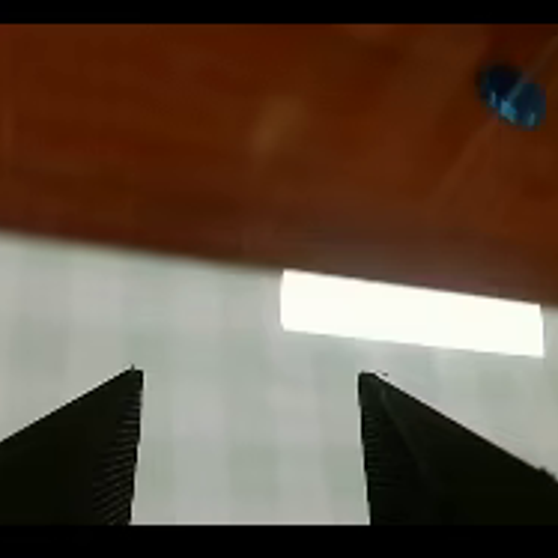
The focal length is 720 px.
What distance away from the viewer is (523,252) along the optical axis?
73.8 cm

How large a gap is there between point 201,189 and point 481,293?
28.2 centimetres

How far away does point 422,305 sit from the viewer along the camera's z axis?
0.654m

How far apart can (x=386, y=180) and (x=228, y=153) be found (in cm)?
16.6

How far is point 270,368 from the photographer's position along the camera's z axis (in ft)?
1.845

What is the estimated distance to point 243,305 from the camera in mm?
586

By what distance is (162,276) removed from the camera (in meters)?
0.575

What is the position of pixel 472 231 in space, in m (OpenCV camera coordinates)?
(0.195, -0.048, 0.729)

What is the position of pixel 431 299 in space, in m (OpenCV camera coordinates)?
(0.140, 0.019, 0.662)

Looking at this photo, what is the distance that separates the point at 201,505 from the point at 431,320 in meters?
0.274

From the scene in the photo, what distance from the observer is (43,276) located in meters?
0.539

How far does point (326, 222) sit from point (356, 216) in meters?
0.034

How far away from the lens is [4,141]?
1.892 ft

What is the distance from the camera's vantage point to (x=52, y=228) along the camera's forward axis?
561 mm

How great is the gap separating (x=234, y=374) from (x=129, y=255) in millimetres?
128

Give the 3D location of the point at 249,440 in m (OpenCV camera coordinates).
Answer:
(-0.022, 0.118, 0.524)

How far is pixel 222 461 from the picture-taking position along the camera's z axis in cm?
50.9

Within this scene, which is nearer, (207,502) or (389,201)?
(207,502)

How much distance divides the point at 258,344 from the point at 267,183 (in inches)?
6.56

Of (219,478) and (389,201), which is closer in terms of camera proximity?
(219,478)
